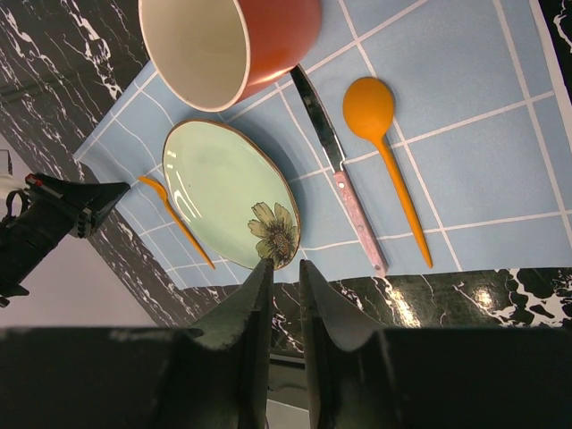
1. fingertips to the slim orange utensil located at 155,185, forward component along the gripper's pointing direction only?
approximately 28.1 centimetres
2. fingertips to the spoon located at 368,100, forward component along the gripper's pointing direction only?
approximately 14.7 centimetres
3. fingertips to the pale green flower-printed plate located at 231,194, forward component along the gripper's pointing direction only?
approximately 20.7 centimetres
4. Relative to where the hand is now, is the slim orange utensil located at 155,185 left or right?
left
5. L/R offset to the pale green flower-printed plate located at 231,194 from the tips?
left by 6.6 centimetres
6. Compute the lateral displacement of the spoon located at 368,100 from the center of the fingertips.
right by 6.0 centimetres
